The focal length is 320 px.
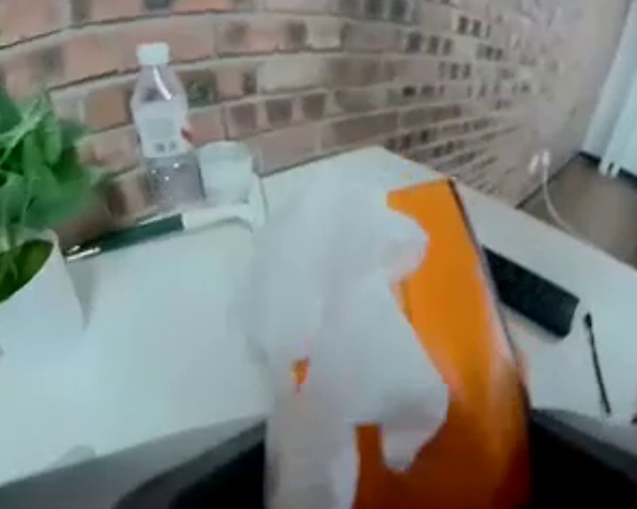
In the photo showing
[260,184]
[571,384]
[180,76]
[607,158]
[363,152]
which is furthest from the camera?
[607,158]

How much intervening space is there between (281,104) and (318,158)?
5.12 inches

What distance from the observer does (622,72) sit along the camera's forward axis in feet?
6.391

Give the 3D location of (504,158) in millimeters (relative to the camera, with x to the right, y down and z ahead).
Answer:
(793, -432, 1240)

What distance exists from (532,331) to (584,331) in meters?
0.073

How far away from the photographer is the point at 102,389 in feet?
0.796

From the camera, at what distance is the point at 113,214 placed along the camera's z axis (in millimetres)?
404

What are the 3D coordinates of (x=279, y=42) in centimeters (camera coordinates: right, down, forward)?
(-6.5, -30.2, 42.8)

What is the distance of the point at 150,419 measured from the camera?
0.226m

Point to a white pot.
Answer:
(35, 320)

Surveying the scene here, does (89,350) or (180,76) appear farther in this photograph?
(180,76)

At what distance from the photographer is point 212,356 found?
0.270 metres

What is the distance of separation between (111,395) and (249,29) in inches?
17.37

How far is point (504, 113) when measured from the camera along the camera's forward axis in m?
1.022

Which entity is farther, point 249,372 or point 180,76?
point 180,76

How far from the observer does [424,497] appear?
3.02 inches

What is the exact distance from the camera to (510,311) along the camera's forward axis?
0.306m

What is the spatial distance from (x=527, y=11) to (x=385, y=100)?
72.9 cm
